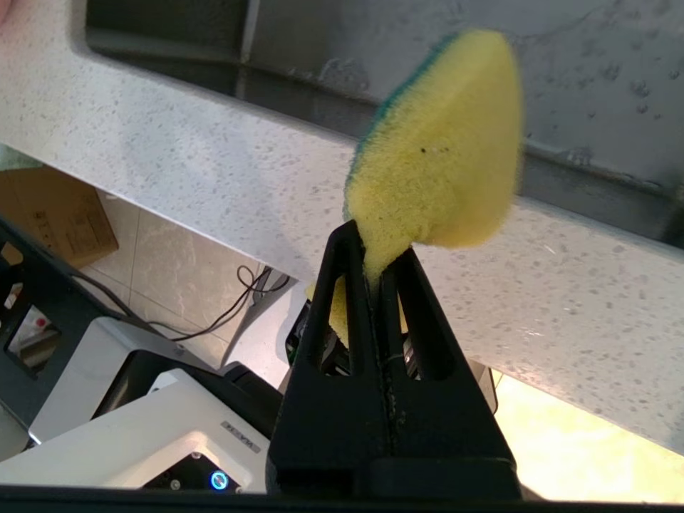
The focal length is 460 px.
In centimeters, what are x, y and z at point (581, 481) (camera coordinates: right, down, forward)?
(58.0, 54.7, 112.8)

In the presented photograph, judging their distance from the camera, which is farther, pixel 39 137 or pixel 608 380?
pixel 39 137

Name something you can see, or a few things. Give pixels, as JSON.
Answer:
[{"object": "sponge", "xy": [440, 143]}]

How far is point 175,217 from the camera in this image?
1.147 feet

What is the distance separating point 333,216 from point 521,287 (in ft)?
0.397

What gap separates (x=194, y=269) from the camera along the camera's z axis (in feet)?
4.890

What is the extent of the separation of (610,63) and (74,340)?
0.545 meters

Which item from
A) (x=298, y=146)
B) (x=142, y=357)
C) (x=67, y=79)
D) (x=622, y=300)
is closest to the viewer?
(x=622, y=300)

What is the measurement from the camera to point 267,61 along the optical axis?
0.519 m

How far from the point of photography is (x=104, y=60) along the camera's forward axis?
0.349 metres

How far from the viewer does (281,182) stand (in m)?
0.306

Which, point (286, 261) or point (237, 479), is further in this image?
point (237, 479)

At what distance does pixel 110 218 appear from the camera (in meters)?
1.607

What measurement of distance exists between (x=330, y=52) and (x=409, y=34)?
86mm

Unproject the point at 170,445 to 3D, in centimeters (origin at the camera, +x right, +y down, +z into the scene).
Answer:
(-12.6, 13.9, 32.9)

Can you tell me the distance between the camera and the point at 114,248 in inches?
63.27

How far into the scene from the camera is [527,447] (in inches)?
45.95

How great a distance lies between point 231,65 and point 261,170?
27.3 cm
